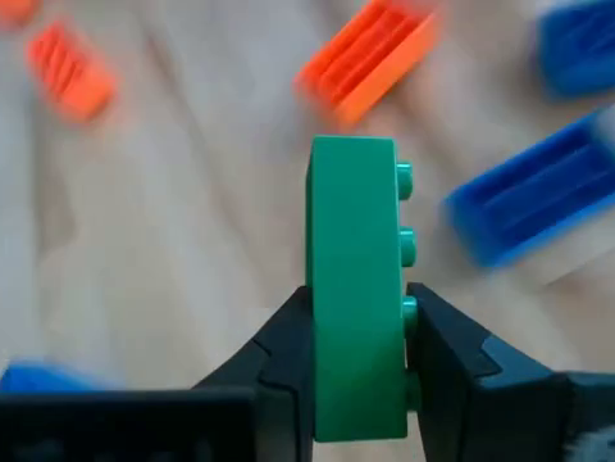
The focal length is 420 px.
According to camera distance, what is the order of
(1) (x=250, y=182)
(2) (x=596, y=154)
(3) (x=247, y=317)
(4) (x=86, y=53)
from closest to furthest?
(2) (x=596, y=154) < (3) (x=247, y=317) < (1) (x=250, y=182) < (4) (x=86, y=53)

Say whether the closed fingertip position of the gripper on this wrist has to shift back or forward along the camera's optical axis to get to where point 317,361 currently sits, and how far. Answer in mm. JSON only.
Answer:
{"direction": "back", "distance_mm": 23}

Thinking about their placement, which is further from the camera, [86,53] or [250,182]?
[86,53]

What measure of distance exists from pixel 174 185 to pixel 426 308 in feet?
0.608

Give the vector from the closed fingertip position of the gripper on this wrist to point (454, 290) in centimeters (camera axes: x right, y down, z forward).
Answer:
(4.8, 0.6, 6.5)

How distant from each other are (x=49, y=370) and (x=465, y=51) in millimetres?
271

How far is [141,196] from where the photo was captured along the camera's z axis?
0.243m

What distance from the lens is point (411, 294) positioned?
97 millimetres

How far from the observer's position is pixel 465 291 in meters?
0.172

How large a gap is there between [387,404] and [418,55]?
17.5 centimetres

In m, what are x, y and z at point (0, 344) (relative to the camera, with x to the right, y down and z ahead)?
(-0.175, 0.065, 0.240)

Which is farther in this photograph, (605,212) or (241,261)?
(241,261)

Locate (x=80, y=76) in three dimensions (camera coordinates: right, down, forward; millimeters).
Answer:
(-146, -99, 269)

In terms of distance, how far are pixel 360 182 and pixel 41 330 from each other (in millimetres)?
222

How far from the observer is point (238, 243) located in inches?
8.37

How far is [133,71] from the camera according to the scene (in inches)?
11.03

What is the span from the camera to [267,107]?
23.5 cm

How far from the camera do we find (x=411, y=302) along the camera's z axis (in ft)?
0.300

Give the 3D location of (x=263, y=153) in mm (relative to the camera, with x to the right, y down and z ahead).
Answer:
(-24, -42, 226)

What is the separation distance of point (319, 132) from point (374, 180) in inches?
5.09

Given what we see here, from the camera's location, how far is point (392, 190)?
0.096m

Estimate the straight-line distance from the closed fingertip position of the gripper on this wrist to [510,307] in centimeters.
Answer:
8.9

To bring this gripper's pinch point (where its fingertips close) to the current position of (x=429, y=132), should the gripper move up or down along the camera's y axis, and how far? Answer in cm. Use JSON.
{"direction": "up", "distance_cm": 6.6}

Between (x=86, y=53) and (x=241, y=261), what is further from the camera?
(x=86, y=53)

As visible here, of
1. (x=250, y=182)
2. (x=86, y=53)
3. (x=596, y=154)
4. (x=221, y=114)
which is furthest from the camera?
(x=86, y=53)

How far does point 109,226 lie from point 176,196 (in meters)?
0.045

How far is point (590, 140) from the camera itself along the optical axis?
0.155 metres
